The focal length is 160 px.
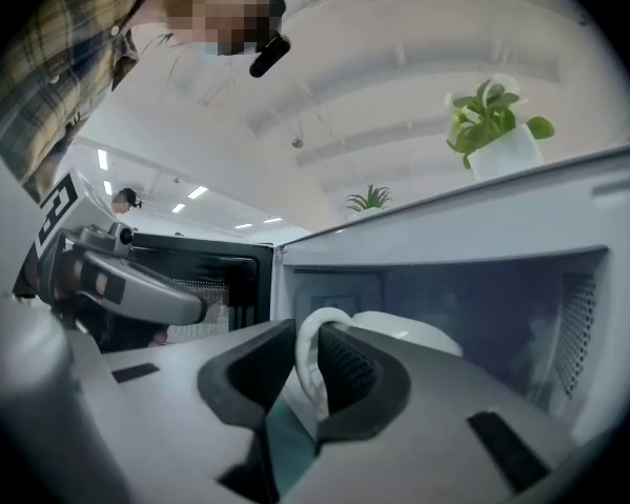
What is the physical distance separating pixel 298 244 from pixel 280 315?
0.115 meters

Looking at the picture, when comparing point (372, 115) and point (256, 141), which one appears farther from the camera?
point (256, 141)

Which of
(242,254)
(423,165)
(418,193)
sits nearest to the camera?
(242,254)

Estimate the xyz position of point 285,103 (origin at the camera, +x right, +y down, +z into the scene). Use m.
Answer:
(-0.463, -2.385, 1.932)

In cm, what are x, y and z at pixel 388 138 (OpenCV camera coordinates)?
(150.8, -227.9, 260.6)

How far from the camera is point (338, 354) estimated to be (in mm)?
83

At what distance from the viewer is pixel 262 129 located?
2427 mm

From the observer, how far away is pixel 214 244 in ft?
0.665

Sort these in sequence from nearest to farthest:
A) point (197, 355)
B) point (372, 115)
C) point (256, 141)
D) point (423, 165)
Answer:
point (197, 355), point (372, 115), point (256, 141), point (423, 165)

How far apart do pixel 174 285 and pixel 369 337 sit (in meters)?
0.142

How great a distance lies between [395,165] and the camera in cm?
329.1

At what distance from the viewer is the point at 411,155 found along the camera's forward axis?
2.885m

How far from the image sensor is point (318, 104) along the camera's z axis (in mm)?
1967

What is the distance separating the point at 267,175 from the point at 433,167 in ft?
12.881

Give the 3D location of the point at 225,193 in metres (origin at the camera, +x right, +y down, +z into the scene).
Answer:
(-1.601, -1.047, 2.491)

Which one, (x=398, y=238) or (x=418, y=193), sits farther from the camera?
(x=418, y=193)

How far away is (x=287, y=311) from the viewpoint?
23.4cm

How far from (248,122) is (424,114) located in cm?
316.5

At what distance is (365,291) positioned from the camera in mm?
356

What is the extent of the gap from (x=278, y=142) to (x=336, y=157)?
1.340 metres

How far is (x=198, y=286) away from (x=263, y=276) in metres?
0.100

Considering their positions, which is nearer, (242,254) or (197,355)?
(197,355)

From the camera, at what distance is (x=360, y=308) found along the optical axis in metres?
0.357
